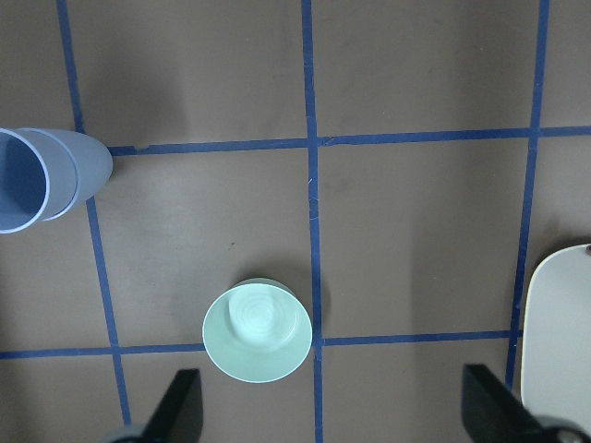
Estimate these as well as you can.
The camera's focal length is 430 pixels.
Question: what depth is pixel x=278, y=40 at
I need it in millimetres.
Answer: Pixel x=278, y=40 sits about 430 mm away.

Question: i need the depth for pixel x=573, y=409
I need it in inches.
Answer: Roughly 21.0 in from the viewpoint.

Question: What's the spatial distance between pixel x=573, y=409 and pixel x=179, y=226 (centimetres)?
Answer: It comes to 53.2 cm.

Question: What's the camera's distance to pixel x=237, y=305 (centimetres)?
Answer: 50.0 cm or so.

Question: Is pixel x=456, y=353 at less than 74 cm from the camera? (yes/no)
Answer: Yes

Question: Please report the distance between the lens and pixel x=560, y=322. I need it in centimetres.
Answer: The depth is 50.3 cm.

